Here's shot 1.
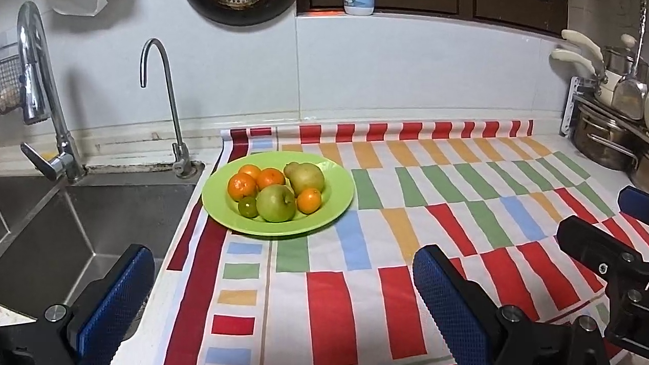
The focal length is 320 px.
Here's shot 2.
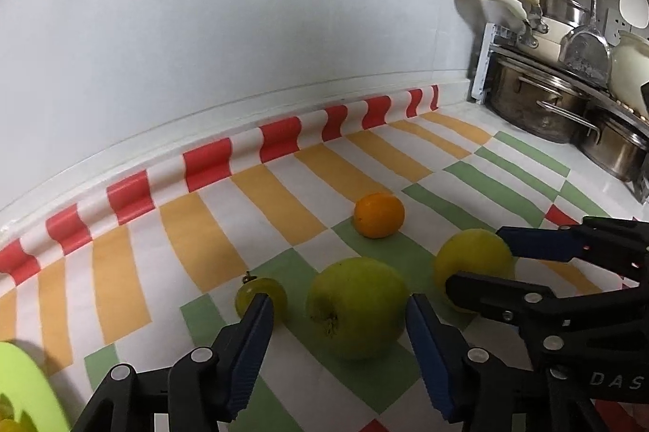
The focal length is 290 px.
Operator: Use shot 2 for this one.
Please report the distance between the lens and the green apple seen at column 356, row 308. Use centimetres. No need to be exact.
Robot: 12
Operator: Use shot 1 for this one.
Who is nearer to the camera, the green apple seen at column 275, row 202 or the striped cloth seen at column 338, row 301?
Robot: striped cloth
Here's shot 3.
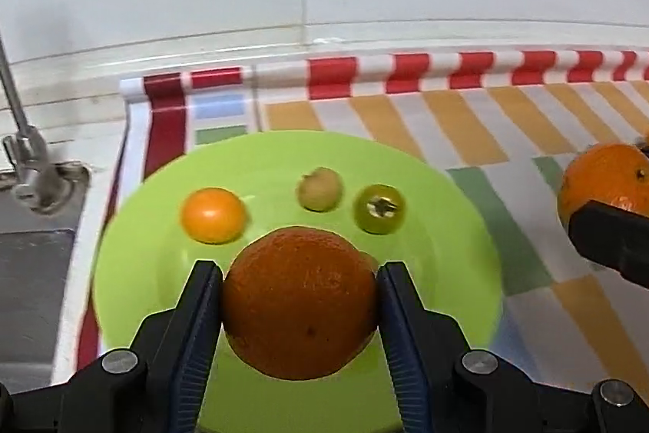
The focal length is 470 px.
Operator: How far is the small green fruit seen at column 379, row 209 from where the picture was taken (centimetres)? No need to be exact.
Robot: 27
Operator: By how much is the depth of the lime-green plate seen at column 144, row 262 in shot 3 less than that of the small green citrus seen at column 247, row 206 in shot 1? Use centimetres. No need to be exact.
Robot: 16
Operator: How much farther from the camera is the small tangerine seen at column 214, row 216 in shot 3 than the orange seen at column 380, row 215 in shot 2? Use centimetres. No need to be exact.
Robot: 6
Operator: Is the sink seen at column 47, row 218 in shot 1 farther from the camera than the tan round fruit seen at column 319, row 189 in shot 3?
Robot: Yes.
